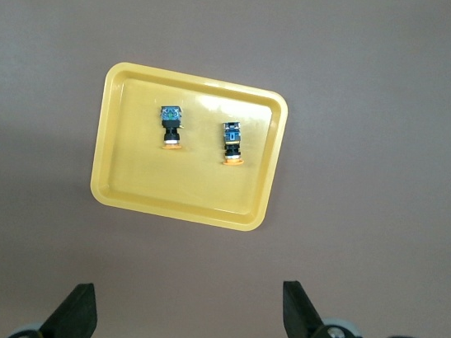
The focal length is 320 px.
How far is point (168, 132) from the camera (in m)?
0.583
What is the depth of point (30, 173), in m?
0.623
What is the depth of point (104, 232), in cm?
63.9
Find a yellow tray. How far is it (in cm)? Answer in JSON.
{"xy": [185, 184], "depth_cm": 62.4}
